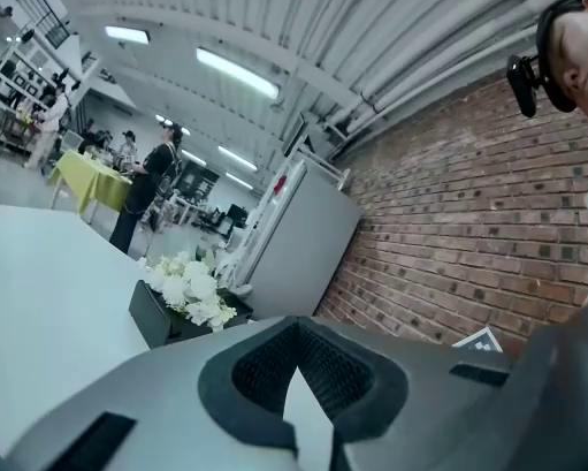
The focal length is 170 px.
Give the depth of the spot at pixel column 260, row 114 relative to the camera. Give it in m. Round it. Answer in JSON. Answer: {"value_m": 2.8}
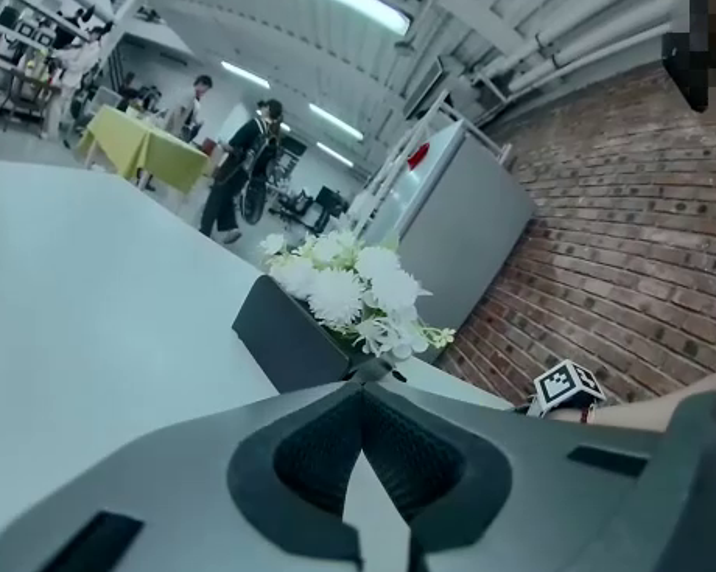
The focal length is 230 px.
Give the depth of the spot at pixel column 512, row 75 relative to the camera. Give it in m. Round it. Answer in JSON. Answer: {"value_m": 1.2}
